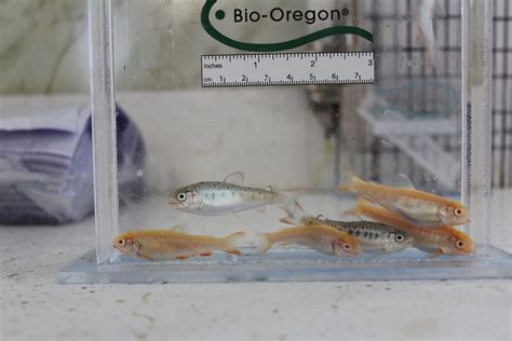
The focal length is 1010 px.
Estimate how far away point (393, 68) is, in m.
0.465
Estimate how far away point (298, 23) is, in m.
0.461
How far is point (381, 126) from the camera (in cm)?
47.7
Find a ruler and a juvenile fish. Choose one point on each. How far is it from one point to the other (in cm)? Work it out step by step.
Ruler: pixel (287, 69), depth ≈ 46.1 cm
Juvenile fish: pixel (411, 203), depth ≈ 44.6 cm
Difference in the image plane ≈ 8.1 cm
Depth difference = 46.1 − 44.6 = 1.5 cm
Straight-line distance = √(difference in the image plane² + depth difference²) = √(8.1² + 1.5²) = 8.2 cm
